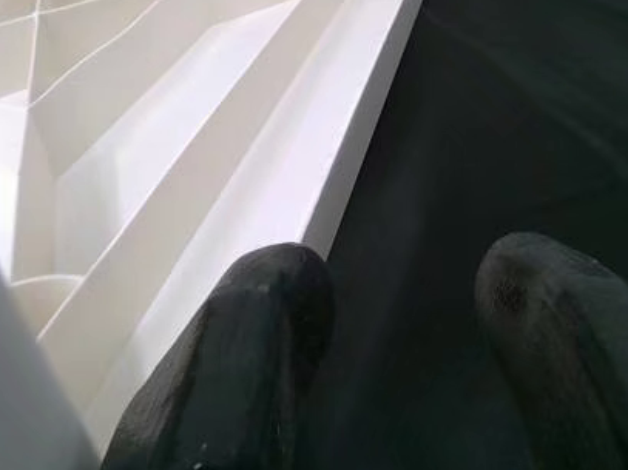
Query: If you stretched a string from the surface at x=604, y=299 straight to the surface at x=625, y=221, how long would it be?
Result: about 16.3 cm
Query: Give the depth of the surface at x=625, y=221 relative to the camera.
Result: about 21.3 cm
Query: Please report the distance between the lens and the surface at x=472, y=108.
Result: about 27.7 cm
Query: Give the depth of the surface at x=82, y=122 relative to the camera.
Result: about 23.3 cm
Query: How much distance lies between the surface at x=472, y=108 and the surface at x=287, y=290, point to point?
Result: about 22.1 cm
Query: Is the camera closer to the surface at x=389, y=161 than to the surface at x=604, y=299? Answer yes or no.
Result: no
